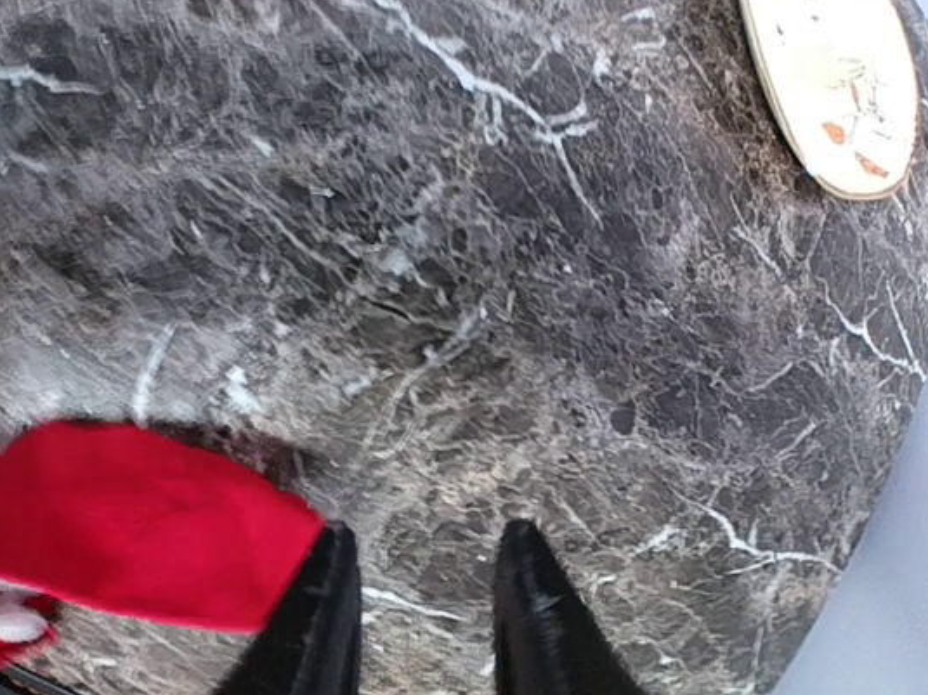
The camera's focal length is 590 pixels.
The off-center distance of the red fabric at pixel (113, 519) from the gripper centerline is 10.8cm to the left.
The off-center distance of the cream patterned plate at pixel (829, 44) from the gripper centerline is 25.5cm to the right.
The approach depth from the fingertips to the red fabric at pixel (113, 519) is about 6.2cm.
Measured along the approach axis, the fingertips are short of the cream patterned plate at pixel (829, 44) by 29.6cm.
